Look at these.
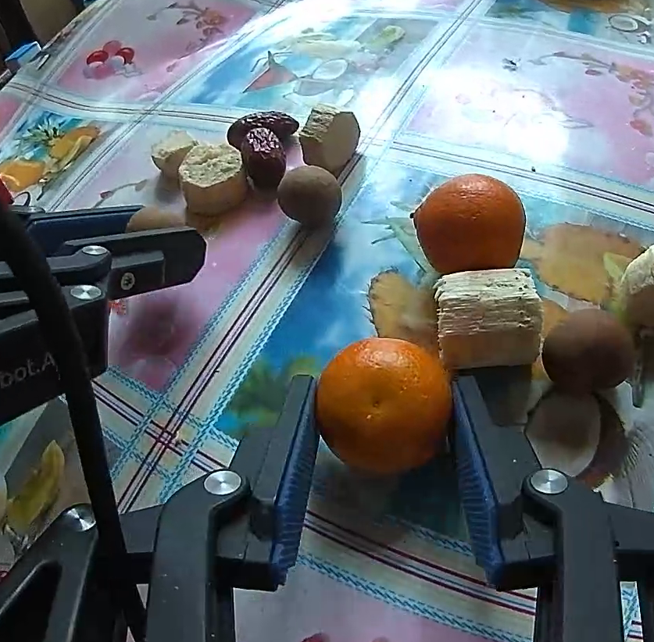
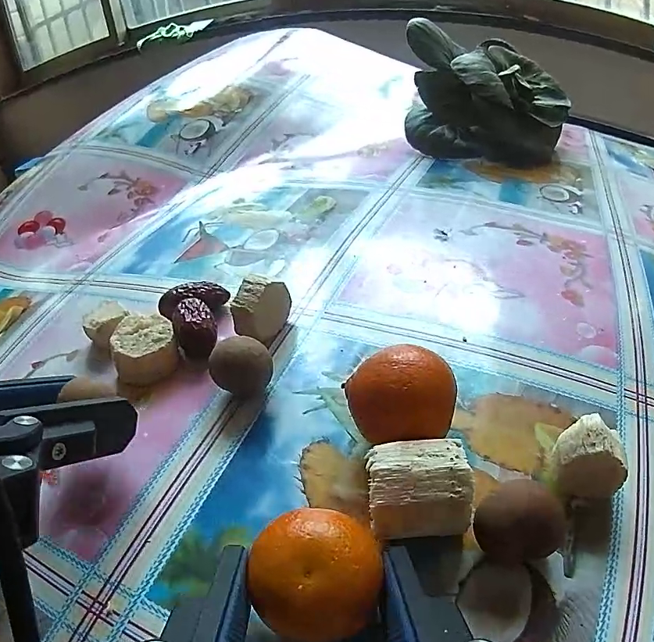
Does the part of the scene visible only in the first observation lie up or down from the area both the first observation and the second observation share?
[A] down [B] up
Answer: A
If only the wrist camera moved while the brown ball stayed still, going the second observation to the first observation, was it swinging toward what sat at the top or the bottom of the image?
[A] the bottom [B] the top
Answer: A
